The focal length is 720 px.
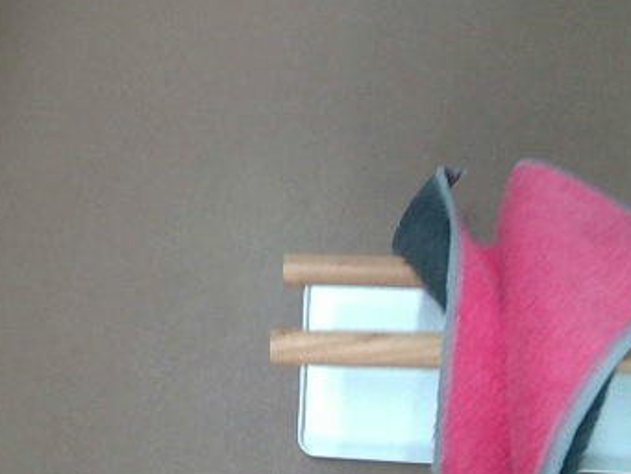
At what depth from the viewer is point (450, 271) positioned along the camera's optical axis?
0.301 metres

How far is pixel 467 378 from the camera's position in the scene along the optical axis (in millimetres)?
275

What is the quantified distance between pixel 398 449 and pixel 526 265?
14.7 cm

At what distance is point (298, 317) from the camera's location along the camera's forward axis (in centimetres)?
41.9

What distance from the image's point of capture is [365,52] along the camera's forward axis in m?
0.477

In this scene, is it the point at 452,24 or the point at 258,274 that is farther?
the point at 452,24

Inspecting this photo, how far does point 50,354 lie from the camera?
0.423 m

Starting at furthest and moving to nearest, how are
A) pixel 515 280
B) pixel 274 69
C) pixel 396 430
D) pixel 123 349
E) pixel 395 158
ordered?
1. pixel 274 69
2. pixel 395 158
3. pixel 123 349
4. pixel 396 430
5. pixel 515 280

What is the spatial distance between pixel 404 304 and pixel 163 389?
0.146m

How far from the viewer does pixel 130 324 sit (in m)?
0.425

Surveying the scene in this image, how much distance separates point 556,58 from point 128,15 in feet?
0.959

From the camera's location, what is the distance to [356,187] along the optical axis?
44.5 centimetres

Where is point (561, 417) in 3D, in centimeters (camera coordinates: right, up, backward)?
(7.9, -5.9, -24.2)

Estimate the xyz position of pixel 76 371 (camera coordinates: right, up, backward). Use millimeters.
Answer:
(-143, -80, -418)

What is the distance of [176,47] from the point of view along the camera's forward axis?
1.615ft

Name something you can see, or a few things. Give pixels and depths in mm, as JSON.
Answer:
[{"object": "rods", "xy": [348, 271], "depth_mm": 326}]

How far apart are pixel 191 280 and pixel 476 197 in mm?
177

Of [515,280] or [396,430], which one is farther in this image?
[396,430]
